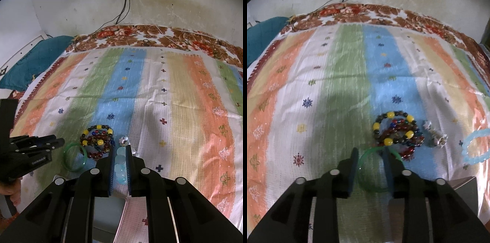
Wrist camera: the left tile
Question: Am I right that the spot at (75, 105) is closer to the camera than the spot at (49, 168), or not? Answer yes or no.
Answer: no

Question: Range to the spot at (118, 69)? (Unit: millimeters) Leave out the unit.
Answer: 433

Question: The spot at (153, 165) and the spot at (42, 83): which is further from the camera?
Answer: spot at (42, 83)

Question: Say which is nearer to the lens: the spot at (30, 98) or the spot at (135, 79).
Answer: spot at (135, 79)

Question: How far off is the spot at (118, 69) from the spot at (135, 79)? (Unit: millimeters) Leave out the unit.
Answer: 97

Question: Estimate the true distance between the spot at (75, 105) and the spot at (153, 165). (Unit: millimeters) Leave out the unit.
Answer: 299

